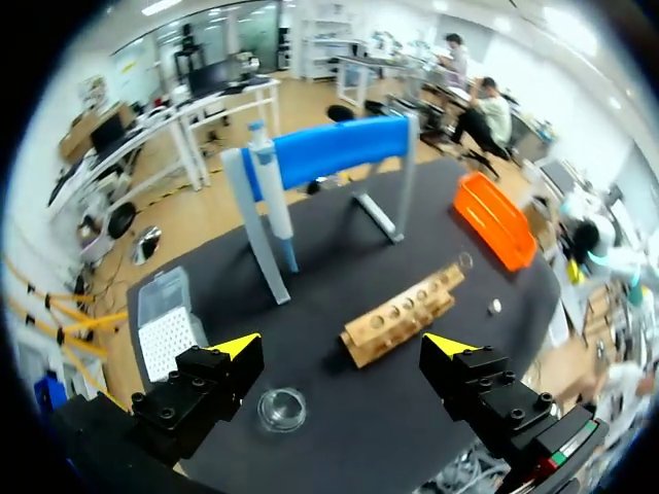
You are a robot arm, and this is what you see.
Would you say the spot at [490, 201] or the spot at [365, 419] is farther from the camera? The spot at [490, 201].
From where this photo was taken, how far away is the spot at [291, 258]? 31.2 cm.
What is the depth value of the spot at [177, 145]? 111.8 cm.
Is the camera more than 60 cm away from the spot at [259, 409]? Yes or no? No.
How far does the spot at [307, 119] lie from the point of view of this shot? 225.9 cm.
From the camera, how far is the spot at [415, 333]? 38.9 cm.
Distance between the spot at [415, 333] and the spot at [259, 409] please 30.5 cm.
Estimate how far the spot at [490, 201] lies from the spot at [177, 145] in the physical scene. 188.6 cm.
